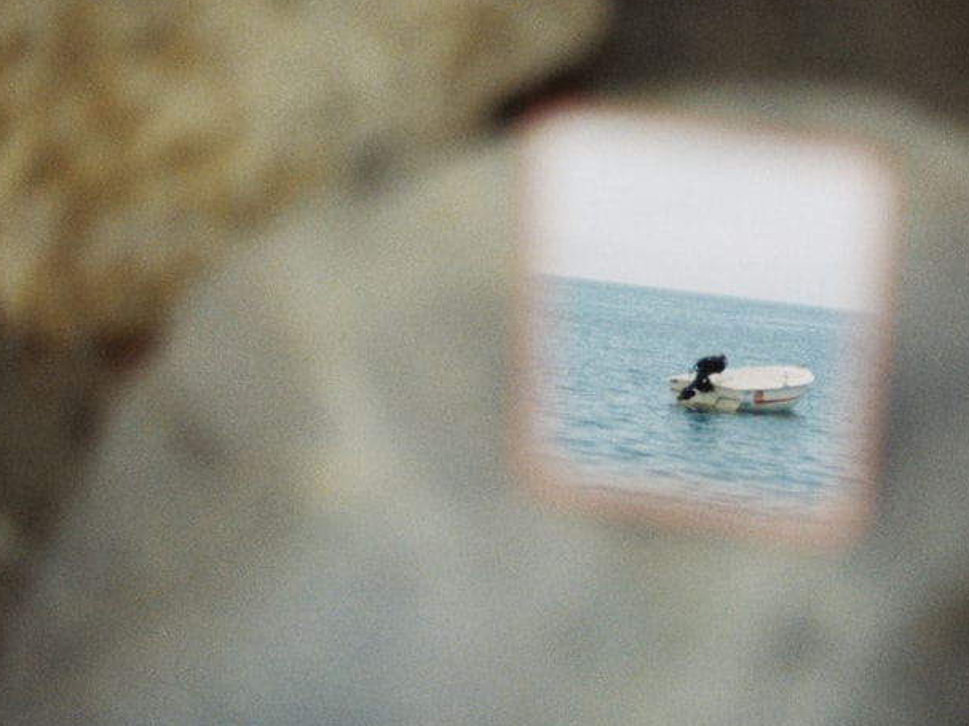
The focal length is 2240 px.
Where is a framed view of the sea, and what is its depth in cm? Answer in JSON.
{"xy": [703, 321], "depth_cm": 60.9}
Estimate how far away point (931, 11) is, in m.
0.665
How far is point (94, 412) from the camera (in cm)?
65.8
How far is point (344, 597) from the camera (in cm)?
60.9
